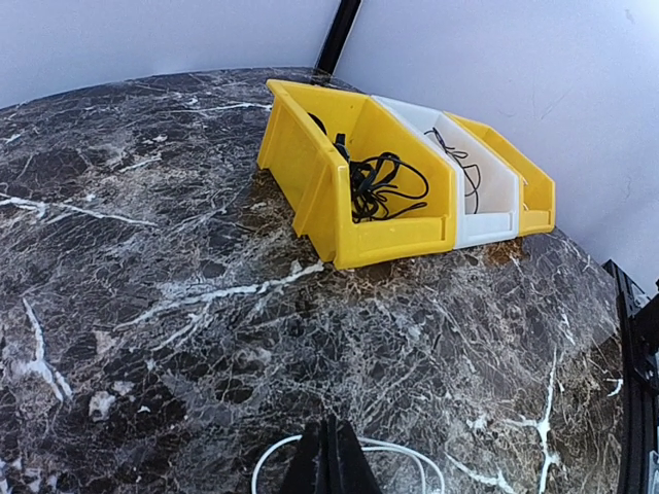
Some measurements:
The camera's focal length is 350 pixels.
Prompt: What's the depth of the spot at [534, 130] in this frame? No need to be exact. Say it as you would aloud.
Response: Fifty-three centimetres

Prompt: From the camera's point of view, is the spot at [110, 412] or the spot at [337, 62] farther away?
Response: The spot at [337, 62]

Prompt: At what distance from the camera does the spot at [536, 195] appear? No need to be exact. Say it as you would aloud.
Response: Forty-one centimetres

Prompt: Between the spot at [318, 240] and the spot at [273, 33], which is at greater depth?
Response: The spot at [273, 33]

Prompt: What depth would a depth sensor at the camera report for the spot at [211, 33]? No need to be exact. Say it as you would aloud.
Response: Forty-seven centimetres

